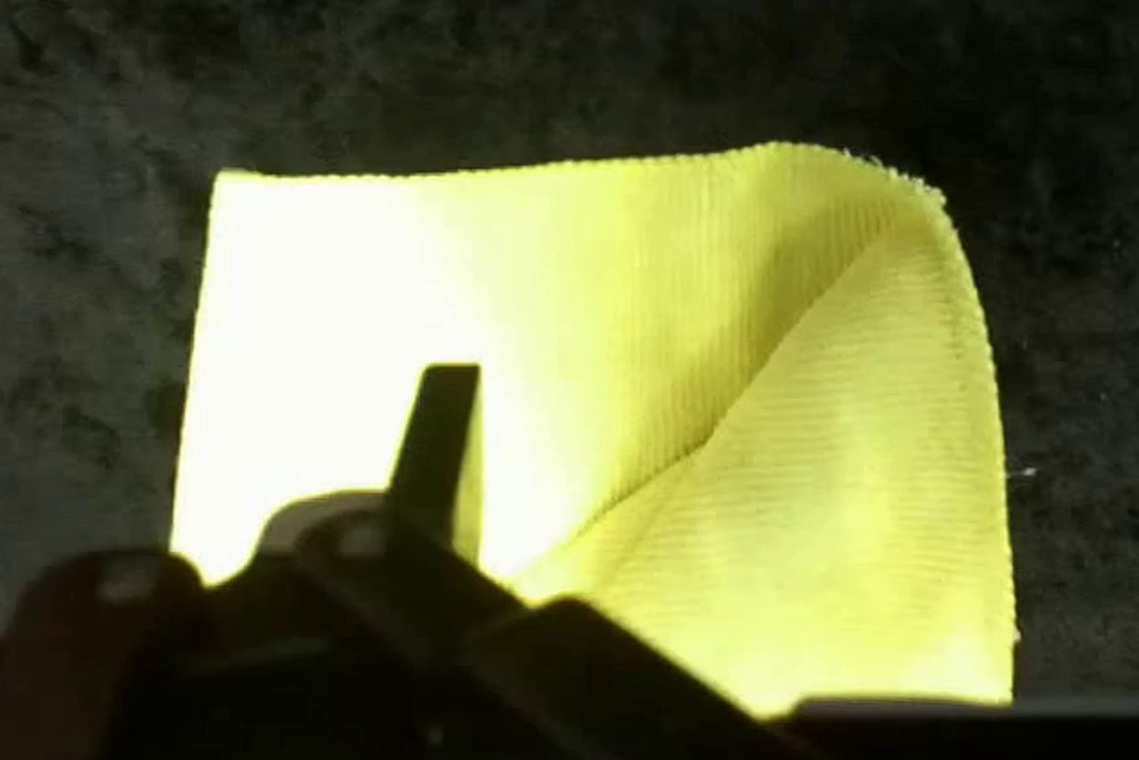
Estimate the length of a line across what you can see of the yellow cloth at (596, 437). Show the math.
Actual size ≈ 14.4 cm
Opposite edges: (182, 458), (997, 418)
Apparent size = √((997 - 182)² + (458 - 418)²) = 816 px
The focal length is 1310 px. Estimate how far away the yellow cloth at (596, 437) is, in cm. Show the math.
Depth = focal length · actual size / apparent size = 1310 · 14.4 / 816 = 23.1 cm
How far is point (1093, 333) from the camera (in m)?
0.242
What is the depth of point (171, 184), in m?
0.242
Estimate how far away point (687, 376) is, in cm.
23.0
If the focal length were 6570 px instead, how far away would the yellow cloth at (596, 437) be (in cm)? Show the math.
Depth = focal length · actual size / apparent size = 6570 · 14.4 / 816 = 115.9 cm
